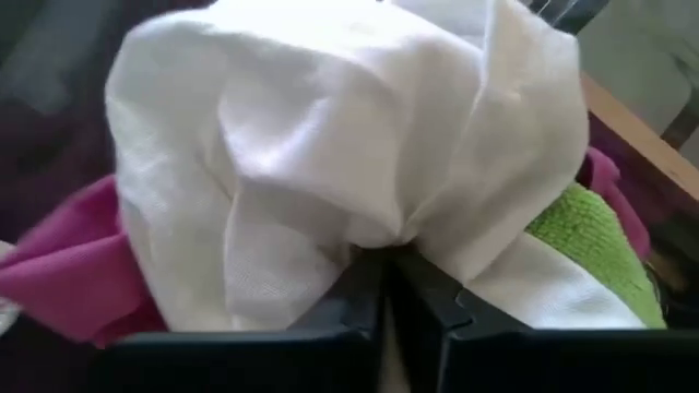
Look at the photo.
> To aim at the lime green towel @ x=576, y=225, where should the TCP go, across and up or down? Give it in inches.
Right 2.1 in, then up 0.5 in.
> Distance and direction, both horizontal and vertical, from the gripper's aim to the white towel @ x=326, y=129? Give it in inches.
Left 0.7 in, then up 1.6 in.
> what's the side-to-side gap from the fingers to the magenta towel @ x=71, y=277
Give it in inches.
Left 3.6 in.
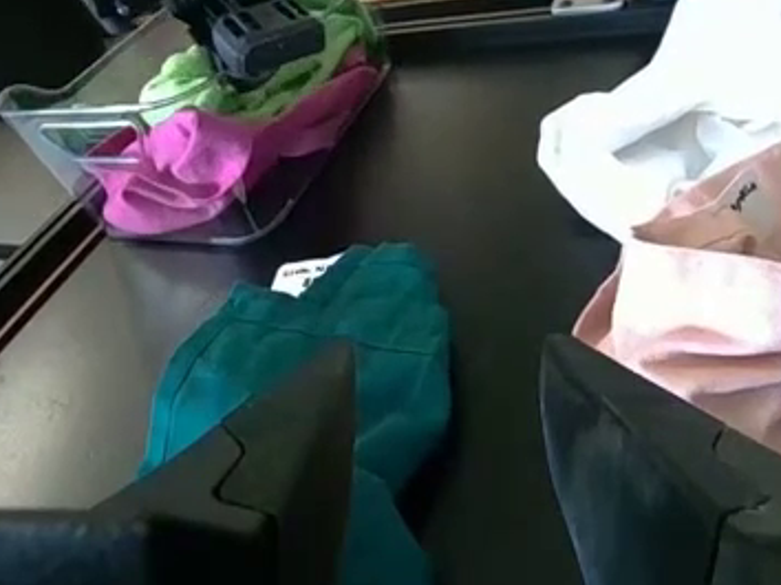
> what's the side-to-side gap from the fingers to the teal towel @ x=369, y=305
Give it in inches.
Left 0.8 in.
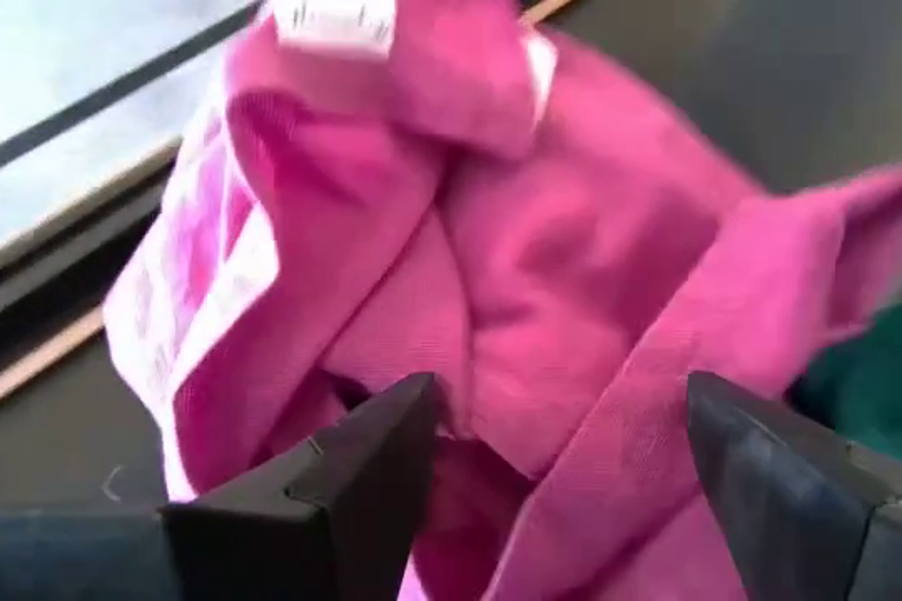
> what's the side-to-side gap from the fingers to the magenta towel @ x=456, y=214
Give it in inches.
Left 0.9 in.
